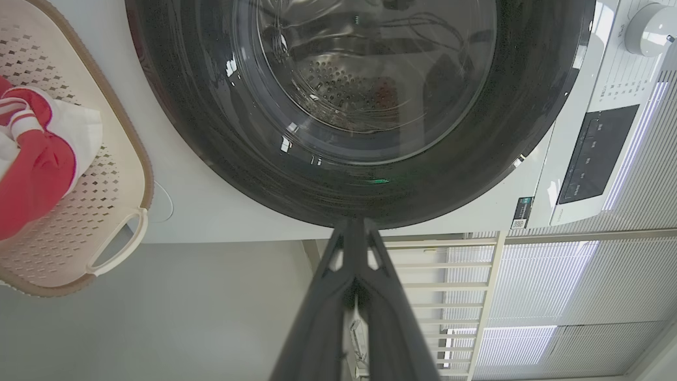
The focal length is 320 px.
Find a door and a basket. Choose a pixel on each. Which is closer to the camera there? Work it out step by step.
Door: pixel (535, 76), depth ≈ 35.2 cm
Basket: pixel (124, 139), depth ≈ 43.8 cm
Depths: 35.2 < 43.8
Answer: door
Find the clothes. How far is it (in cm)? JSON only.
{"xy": [20, 185], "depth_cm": 27.9}
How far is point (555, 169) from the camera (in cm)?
46.7
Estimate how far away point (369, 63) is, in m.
0.410
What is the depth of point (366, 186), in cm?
45.4
